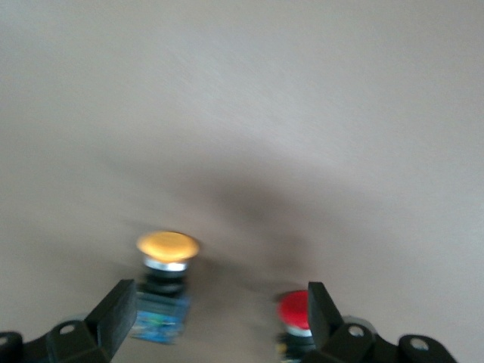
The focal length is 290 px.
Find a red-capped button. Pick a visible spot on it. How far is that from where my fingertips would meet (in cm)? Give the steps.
Where the fingertips would meet: pixel (224, 289), depth ≈ 16.4 cm
Red-capped button: pixel (293, 305), depth ≈ 22.5 cm
Ahead = object depth − fingertip depth = 22.5 − 16.4 = 6.1 cm
Right of the fingertips ≈ 4.9 cm
Down from the fingertips ≈ 3.5 cm
Straight-line distance = √(ahead² + right² + down²) = √(6.1² + 4.9² + 3.5²) = 8.6 cm
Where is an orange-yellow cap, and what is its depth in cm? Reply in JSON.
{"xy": [169, 247], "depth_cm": 21.4}
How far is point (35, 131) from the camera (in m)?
0.234
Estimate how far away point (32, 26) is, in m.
0.223
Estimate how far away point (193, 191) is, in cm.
23.3
